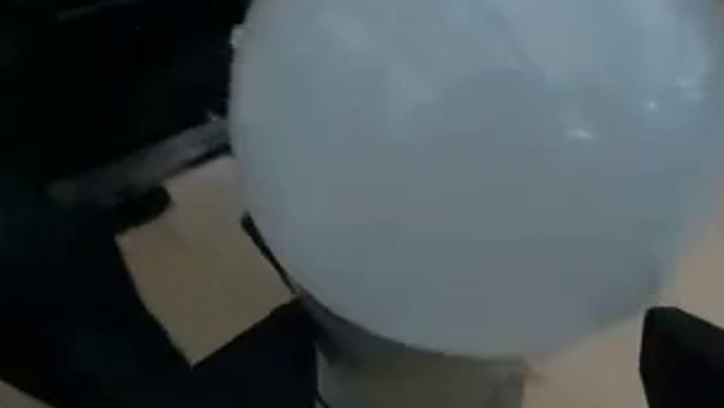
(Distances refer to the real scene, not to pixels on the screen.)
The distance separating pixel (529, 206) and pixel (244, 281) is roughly 17 centimeters.
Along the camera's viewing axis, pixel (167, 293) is 24 centimeters out.
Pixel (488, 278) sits 8 centimeters from the camera.
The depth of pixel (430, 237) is 8 centimeters.
